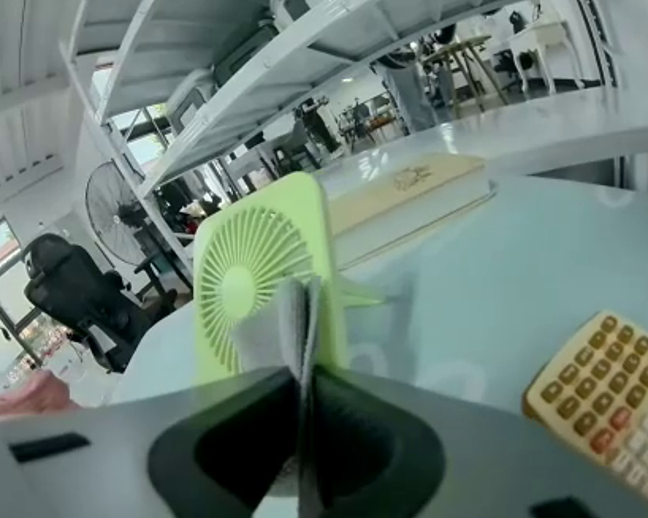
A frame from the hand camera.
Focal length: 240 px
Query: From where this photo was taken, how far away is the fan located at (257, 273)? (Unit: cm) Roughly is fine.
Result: 14 centimeters.
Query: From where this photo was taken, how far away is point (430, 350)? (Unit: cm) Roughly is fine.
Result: 15 centimeters.
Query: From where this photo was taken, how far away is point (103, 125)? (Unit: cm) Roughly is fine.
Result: 75 centimeters.
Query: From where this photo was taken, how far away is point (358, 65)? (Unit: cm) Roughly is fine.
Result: 79 centimeters.
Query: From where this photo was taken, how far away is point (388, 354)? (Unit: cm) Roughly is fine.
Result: 16 centimeters.
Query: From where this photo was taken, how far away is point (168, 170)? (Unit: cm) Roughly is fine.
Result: 78 centimeters.
